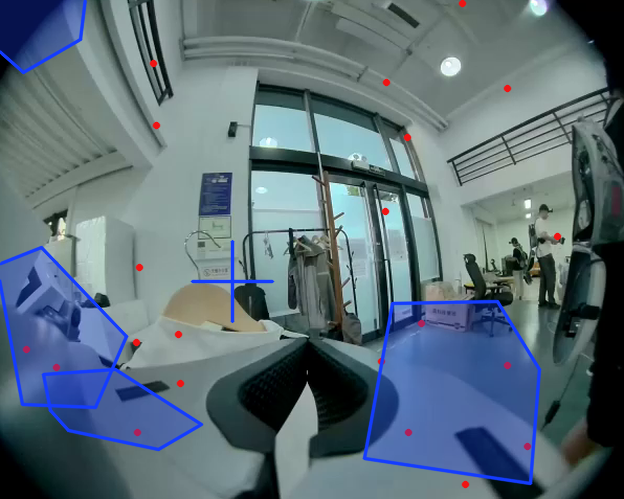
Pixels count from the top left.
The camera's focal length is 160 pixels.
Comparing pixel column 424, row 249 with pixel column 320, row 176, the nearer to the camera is pixel column 320, row 176.
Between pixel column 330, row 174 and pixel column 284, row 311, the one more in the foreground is pixel column 284, row 311.
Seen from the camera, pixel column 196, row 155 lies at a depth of 127 cm.
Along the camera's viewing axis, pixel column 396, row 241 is 240 cm out.
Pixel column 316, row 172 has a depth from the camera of 206 cm.
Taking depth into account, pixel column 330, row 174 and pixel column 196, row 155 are 166 cm apart.
